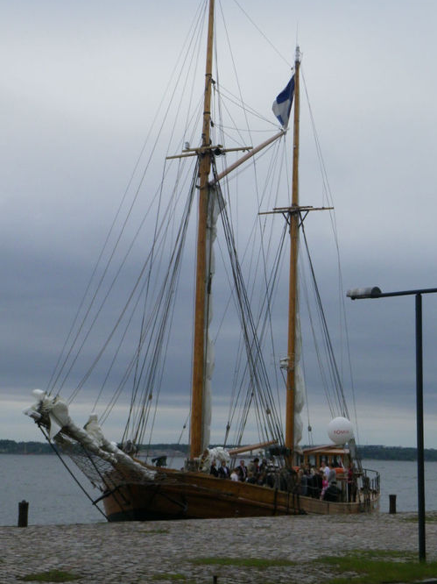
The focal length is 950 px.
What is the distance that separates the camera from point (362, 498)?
4004 cm

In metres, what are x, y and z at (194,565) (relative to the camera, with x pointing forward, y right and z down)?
(15.20, -0.38, 4.36)

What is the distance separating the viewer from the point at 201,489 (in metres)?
29.8

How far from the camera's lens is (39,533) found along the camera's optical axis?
20183 mm

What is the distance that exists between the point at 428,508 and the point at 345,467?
2879 cm

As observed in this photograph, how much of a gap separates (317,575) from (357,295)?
5297 mm

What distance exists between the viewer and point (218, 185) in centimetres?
3794

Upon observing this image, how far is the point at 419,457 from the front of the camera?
16.0m

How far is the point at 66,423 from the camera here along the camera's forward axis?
2837 cm

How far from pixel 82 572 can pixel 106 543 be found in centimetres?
462

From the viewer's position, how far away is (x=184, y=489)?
97.5ft

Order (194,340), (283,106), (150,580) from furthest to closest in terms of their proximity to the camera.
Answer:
(283,106) > (194,340) > (150,580)

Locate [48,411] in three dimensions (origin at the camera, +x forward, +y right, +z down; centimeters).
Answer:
(2806, -500, 352)

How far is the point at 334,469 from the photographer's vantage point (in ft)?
130

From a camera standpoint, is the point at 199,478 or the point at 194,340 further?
the point at 194,340

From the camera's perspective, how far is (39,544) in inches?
705

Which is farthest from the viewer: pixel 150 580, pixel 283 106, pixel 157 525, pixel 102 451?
pixel 283 106

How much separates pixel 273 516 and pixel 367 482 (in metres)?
10.8

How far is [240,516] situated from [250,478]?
4.01 m

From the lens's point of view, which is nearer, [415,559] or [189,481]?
[415,559]

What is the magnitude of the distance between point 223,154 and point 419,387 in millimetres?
23294

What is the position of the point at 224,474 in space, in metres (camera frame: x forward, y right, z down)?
(32.31, 0.21, 6.21)

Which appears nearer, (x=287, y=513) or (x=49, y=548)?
(x=49, y=548)
